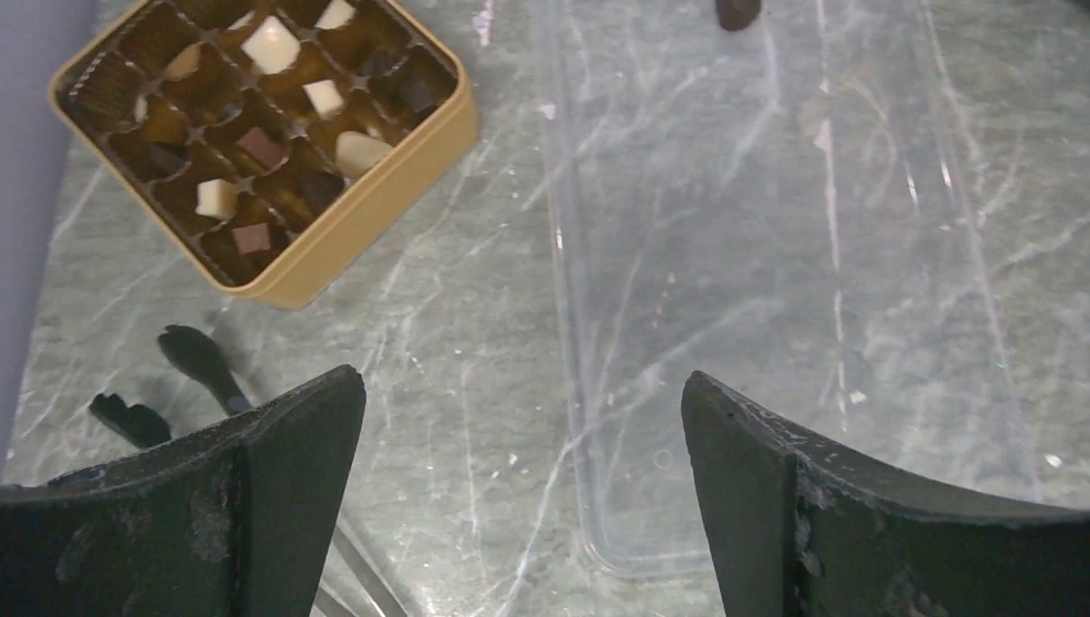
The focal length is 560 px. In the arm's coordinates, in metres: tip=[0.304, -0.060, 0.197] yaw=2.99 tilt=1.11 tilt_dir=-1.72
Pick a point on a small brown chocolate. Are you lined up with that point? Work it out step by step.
Small brown chocolate: at (262, 148)
Spot straight below the gripper: (536, 409)
Gap right in the image ≈ -0.158 m
Gap up in the image ≈ 0.145 m
Image right, in the arm's axes = (cos(yaw), sin(yaw)) = (cos(2.99), sin(2.99)) = (-0.989, 0.151)
Image up, in the arm's axes = (-sin(yaw), cos(yaw)) = (-0.151, -0.989)
Move = gap right × image right + gap up × image up = -0.158 × (-0.989, 0.151) + 0.145 × (-0.151, -0.989) = (0.134, -0.167) m
Target = tip + move = (0.304, -0.060) + (0.134, -0.167) = (0.438, -0.227) m
Distance to move = √(0.134² + (-0.167)²) = 0.214 m
Lined up (within 0.02 m)? 0.214 ≥ 0.02, so no
